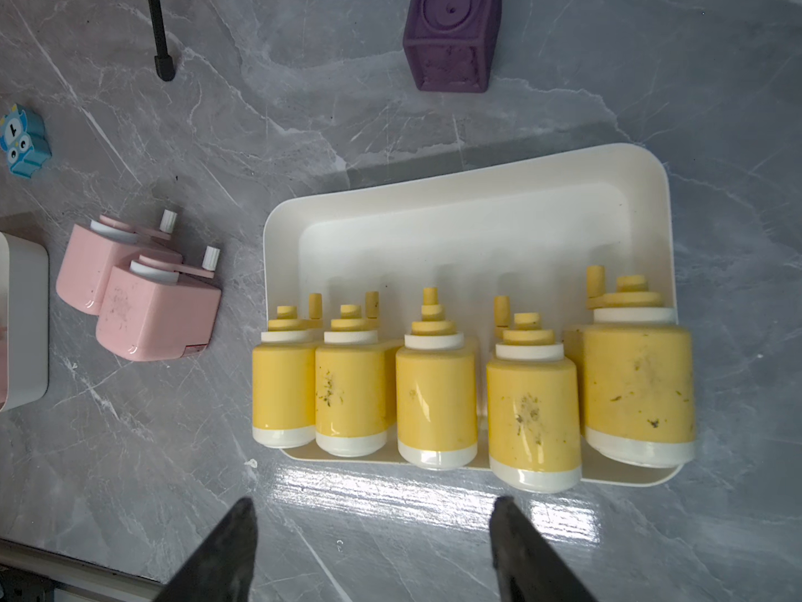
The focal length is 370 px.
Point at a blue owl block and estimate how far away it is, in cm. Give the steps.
Pixel: (21, 129)
Edges: (0, 147), (44, 135)
Size in the image = √((44 - 0)² + (147 - 135)²) = 46 px
Physical size ≈ 5.6 cm
Depth = focal length × physical size / size in the image = 370 × 5.6 / 46 = 45.0 cm
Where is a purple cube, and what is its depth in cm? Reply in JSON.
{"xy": [454, 11], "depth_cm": 24.2}
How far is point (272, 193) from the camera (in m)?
0.344
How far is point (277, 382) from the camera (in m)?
0.238
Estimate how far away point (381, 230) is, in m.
0.306
